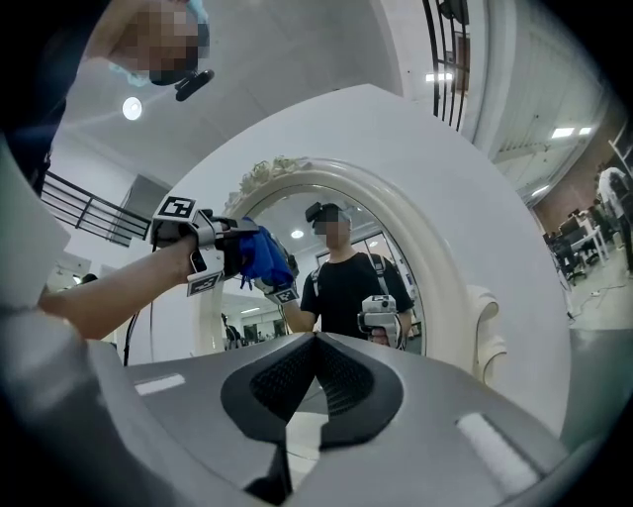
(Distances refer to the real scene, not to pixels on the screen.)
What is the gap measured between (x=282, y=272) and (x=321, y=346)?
0.671ft

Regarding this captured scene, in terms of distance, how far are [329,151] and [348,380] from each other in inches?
16.94

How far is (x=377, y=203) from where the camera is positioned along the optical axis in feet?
0.644

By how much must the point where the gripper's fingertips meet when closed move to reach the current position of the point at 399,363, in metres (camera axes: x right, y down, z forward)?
(0.047, -0.001, -0.049)

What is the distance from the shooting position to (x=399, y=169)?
0.241 meters

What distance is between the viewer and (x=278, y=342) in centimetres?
8.9

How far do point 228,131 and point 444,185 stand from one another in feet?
16.512

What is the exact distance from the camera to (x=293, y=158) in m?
0.296

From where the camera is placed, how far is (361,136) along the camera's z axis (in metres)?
0.313

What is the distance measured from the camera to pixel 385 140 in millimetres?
279

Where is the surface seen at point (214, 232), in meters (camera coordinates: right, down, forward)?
(-0.169, -0.040, 0.218)

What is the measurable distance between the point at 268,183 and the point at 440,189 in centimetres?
35.5

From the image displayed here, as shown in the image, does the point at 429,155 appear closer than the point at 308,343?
No

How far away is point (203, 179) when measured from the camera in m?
0.806

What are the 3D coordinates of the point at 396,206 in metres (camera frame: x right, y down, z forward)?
(0.106, -0.066, 0.180)

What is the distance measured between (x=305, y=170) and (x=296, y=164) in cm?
3.1

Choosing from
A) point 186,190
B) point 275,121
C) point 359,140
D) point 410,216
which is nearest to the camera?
point 410,216

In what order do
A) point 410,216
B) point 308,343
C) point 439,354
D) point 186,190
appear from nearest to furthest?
1. point 308,343
2. point 439,354
3. point 410,216
4. point 186,190

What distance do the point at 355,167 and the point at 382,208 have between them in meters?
0.096

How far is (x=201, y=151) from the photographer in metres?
3.064

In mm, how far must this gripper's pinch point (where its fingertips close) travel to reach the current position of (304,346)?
18

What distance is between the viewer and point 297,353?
8.1 centimetres

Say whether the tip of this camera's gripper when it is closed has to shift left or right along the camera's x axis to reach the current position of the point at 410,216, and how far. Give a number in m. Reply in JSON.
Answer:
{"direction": "right", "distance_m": 0.127}

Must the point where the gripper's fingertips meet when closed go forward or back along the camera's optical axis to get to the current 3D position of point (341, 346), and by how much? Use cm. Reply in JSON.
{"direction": "back", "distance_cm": 2.4}

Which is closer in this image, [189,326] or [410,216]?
[410,216]

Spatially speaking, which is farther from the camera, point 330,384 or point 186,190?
point 186,190

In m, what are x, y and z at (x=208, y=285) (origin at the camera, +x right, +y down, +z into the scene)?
(-0.178, 0.048, 0.214)
